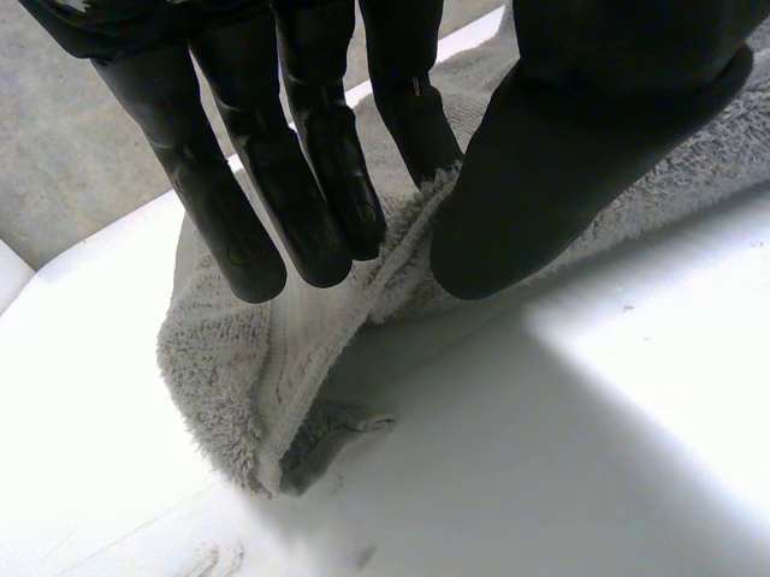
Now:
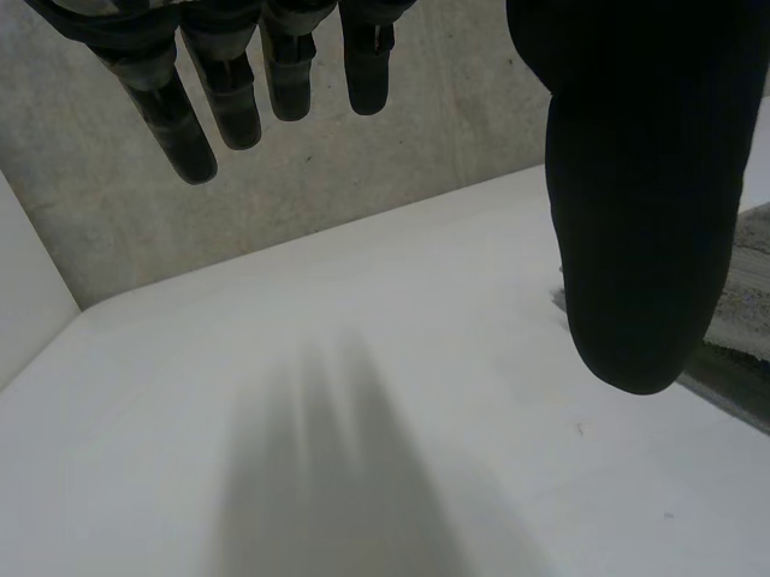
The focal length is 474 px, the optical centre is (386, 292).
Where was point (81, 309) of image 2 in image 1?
[34, 270]
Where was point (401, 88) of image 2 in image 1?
out of view
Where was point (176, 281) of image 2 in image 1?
[124, 221]
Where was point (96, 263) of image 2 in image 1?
[35, 219]
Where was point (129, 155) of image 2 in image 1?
[28, 90]
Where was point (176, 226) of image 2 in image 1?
[107, 162]
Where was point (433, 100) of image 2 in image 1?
out of view
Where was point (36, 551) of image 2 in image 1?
out of view
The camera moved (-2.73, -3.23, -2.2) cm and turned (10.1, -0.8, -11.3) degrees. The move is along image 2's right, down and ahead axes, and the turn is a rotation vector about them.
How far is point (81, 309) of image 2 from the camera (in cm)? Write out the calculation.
In image 1: (34, 270)
Lens distortion: small
Corrected for the turn = (34, 270) rotated by (-10.1, 0.8, 11.3) degrees = (49, 286)
Disparity in x = 49 - 81 = -32 px
Pixels from centre = 49 - 386 = -337 px
Depth = (focal length * move right - pixels from centre * move ahead) / disparity = (474 * (-2.73) - (-337) * (-2.2)) / (-32) = (-1294.02 - 741.4) / (-32) = -2035.42 / (-32) = 63.6 cm
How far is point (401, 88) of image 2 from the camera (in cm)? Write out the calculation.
In image 1: out of view, so can't triangulate
Depth by eye ≈ 63.9 cm
